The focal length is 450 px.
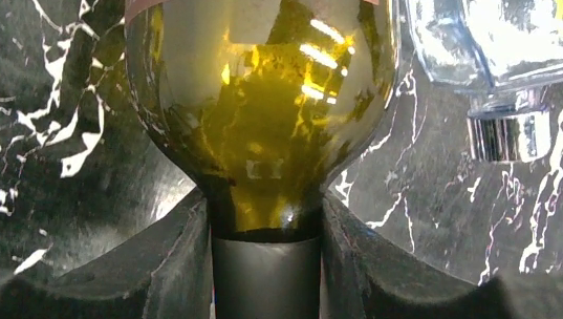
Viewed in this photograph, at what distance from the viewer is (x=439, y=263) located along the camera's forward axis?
294 mm

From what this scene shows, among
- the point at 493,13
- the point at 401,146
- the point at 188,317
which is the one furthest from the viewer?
the point at 401,146

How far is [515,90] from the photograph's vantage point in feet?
0.61

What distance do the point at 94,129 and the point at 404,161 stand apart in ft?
0.55

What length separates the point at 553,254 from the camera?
0.34m

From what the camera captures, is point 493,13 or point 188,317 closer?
point 188,317

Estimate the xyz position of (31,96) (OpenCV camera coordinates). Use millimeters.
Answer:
(-99, -25, 176)

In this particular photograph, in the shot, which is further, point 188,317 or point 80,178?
point 80,178

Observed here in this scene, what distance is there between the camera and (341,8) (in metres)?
0.10

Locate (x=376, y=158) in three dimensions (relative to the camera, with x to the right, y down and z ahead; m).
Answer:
(0.053, 0.000, 0.256)

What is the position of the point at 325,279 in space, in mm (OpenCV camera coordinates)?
(11, 31, 118)

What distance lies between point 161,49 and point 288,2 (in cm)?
3.0

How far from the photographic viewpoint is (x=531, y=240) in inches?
12.99

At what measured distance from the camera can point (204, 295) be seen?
0.396 ft

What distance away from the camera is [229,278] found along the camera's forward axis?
0.367ft

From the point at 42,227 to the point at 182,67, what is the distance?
0.13 metres

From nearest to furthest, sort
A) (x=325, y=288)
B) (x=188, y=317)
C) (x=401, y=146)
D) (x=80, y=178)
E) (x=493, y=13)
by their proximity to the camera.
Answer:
(x=188, y=317) → (x=325, y=288) → (x=493, y=13) → (x=80, y=178) → (x=401, y=146)

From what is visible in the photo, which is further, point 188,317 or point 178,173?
point 178,173

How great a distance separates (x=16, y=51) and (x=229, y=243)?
12.4 cm

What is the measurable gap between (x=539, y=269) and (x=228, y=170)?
1.048ft

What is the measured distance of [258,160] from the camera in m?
0.10

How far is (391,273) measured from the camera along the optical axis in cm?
7.9
